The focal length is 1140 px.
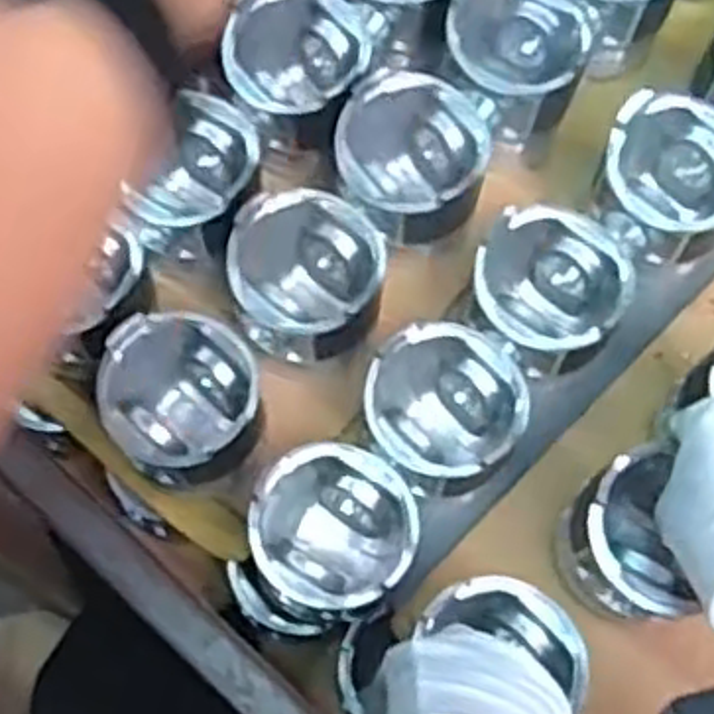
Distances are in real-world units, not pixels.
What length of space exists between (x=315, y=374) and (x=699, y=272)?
0.241 m

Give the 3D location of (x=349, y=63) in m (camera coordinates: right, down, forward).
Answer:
(-0.005, -0.166, 0.662)

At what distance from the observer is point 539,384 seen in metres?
0.649

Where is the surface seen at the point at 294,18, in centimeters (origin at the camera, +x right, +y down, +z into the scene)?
(-3.8, -20.2, 69.6)

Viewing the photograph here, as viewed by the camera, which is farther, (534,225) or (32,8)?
(534,225)

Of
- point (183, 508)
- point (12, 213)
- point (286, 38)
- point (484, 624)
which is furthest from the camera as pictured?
point (286, 38)

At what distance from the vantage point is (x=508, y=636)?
1.849 feet

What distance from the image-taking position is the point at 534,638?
1.815 ft

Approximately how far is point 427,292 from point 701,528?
265 millimetres

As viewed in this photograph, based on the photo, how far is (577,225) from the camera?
629 millimetres

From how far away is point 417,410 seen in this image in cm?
64.7

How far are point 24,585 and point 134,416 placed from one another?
0.527 m

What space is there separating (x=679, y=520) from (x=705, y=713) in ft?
0.356

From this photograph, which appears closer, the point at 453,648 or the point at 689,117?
the point at 453,648

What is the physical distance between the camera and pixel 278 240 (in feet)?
2.119

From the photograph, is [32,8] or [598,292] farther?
[598,292]

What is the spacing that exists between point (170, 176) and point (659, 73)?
34.3cm

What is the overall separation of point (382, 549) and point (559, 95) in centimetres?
28.6

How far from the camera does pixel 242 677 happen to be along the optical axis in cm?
44.2

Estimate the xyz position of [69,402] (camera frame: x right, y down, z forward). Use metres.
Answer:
(-0.166, 0.026, 0.653)

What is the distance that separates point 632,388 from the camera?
66.6 cm

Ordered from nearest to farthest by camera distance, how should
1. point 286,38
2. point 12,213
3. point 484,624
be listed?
point 12,213 → point 484,624 → point 286,38

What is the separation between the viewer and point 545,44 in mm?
697
